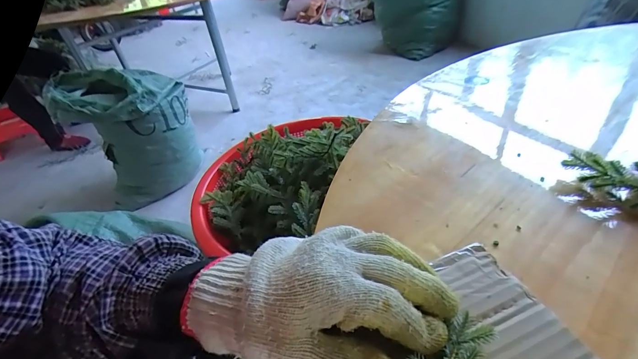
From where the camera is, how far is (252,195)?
539 mm

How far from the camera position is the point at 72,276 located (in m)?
0.280

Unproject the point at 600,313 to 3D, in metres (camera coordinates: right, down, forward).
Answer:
(0.190, 0.090, 0.218)

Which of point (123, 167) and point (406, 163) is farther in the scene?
point (123, 167)

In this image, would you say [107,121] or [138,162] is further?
[138,162]

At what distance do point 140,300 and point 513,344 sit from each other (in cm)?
25.8

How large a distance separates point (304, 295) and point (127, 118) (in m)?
1.260

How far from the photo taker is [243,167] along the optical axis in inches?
26.94

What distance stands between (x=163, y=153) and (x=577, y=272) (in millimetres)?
1409

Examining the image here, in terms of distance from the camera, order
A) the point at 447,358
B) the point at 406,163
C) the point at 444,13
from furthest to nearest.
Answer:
1. the point at 444,13
2. the point at 406,163
3. the point at 447,358

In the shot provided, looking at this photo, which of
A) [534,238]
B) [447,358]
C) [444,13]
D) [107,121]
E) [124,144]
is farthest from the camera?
[444,13]

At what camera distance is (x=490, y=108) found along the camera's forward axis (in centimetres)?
70.3

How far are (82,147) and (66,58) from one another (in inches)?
26.99

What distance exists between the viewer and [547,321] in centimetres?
21.1

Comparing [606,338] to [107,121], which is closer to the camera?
[606,338]

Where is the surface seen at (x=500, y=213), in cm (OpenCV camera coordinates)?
(16.5, 3.0, 29.4)

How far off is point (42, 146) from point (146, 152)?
3.323 ft

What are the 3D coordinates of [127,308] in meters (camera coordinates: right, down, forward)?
(-0.143, 0.096, 0.249)

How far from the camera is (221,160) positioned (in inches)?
25.84

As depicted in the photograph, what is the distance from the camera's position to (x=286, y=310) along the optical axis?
7.55 inches

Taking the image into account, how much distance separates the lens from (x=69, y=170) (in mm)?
1809

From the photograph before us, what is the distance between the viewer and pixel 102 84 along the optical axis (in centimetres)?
127.1

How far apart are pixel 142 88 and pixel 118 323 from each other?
47.09 inches
